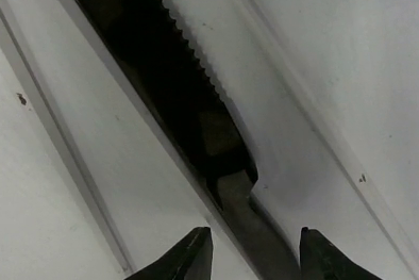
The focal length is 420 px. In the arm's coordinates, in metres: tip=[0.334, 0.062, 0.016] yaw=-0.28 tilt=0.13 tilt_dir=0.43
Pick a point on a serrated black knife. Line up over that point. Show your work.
Serrated black knife: at (156, 63)
Going straight down, the gripper lands at: (251, 214)
Offset right in the picture ~ -0.023 m
Offset up in the picture ~ 0.065 m
Picture right, in the arm's axes = (cos(yaw), sin(yaw)) = (cos(-0.28), sin(-0.28)) = (0.961, -0.276)
Picture up, in the arm's axes = (-sin(yaw), cos(yaw)) = (0.276, 0.961)
Move = offset right * picture right + offset up * picture up = -0.023 * (0.961, -0.276) + 0.065 * (0.276, 0.961) = (-0.004, 0.069) m
Target = tip + move = (0.334, 0.062) + (-0.004, 0.069) = (0.330, 0.131) m
Length of the move = sqrt((-0.004)**2 + 0.069**2) = 0.069 m
Lined up before moving (within 0.02 m)? 0.069 >= 0.02, so no
